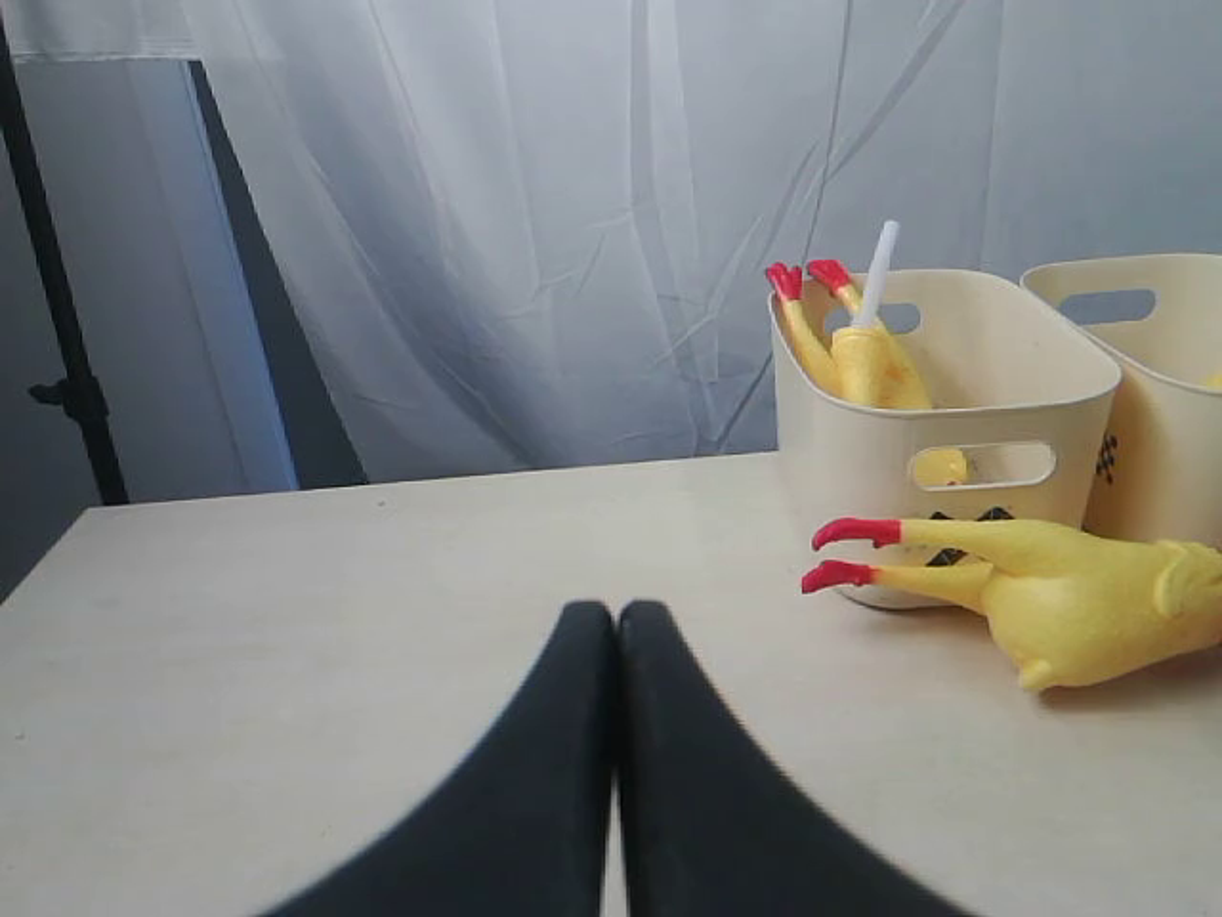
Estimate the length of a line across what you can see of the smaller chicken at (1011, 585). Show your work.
True size ≈ 7.4 cm
Edges: (1011, 657), (1012, 520)
Apparent size = √((1012 − 1011)² + (657 − 520)²) = 137 px
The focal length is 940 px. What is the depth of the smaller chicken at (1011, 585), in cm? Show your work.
Distance from the camera = focal length × true size / apparent size = 940 × 7.4 / 137 = 50.8 cm
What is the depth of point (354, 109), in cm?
83.4
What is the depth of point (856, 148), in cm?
81.3
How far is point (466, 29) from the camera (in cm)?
77.4
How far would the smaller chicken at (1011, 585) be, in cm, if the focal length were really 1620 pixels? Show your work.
Distance from the camera = focal length × true size / apparent size = 1620 × 7.4 / 137 = 87.5 cm
